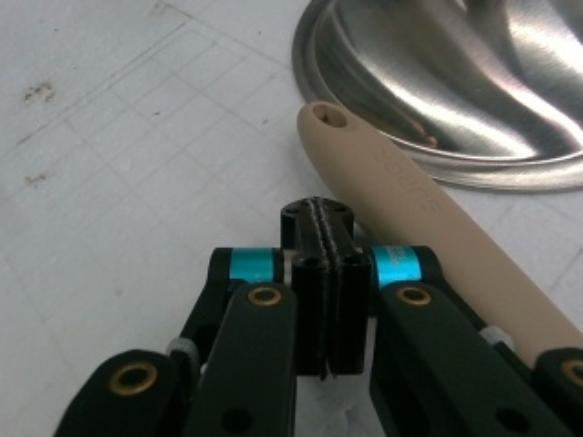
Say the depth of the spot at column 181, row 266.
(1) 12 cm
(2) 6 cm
(1) 12 cm
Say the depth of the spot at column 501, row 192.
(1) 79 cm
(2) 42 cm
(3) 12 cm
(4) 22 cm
(3) 12 cm
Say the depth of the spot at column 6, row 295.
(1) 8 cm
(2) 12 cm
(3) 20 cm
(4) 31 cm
(2) 12 cm
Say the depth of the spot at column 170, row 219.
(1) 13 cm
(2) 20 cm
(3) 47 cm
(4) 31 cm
(1) 13 cm
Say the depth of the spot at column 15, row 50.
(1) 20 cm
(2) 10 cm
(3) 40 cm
(1) 20 cm
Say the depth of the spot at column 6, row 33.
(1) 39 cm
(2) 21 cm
(2) 21 cm
